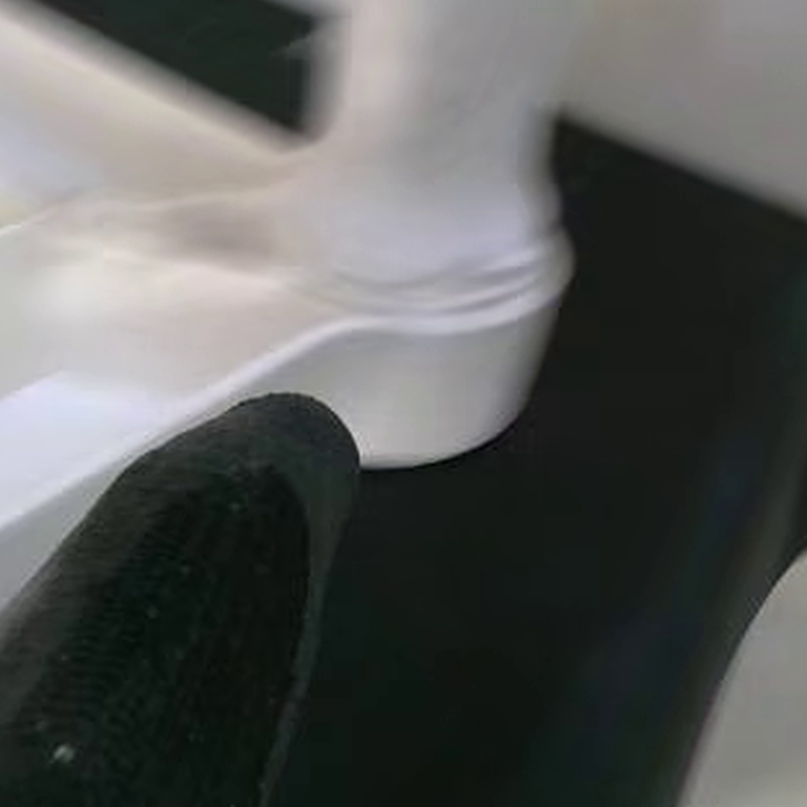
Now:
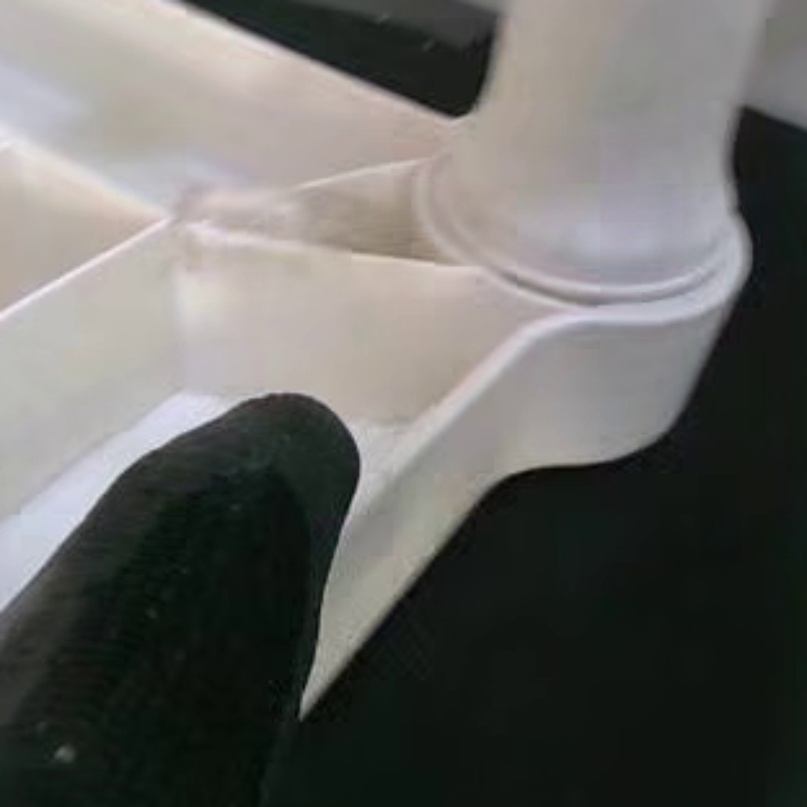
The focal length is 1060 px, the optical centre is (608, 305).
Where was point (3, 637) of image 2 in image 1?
on the gripper
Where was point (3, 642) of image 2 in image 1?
on the gripper
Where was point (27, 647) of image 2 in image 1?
on the gripper
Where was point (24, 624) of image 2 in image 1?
on the gripper
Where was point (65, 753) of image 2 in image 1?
on the gripper
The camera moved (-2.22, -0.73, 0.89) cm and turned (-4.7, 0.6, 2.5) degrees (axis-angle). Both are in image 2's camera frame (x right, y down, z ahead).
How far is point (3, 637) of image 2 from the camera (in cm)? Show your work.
Same point in image 1: it moves with the camera, so can't triangulate
Depth by eye ≈ 6.2 cm
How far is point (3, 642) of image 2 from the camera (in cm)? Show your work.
Same point in image 1: it moves with the camera, so can't triangulate
Depth by eye ≈ 6.2 cm
